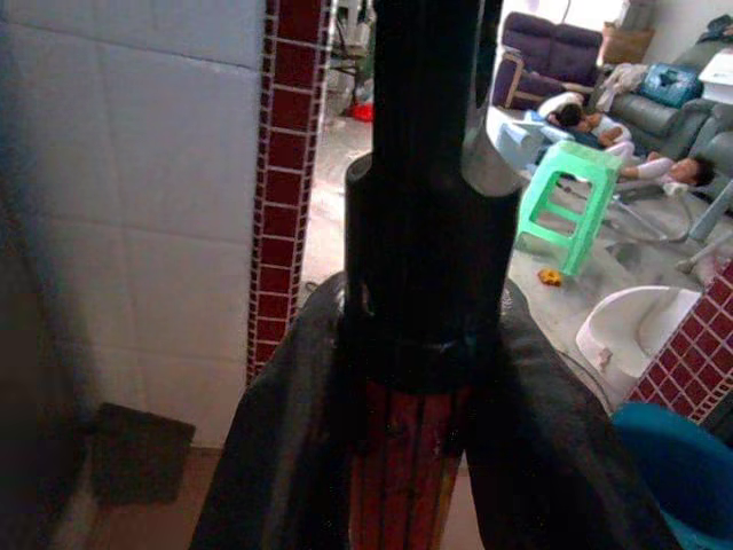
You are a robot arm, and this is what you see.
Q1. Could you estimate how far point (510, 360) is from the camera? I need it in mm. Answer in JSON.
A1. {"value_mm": 65}

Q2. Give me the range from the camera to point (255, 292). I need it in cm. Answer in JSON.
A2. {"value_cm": 68.5}

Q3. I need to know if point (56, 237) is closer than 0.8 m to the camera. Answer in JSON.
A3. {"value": true}

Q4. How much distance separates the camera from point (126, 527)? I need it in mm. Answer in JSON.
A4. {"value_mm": 780}

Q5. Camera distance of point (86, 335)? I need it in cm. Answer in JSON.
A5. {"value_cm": 73.3}

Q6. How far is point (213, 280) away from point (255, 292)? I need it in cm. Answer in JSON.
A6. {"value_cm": 6.3}

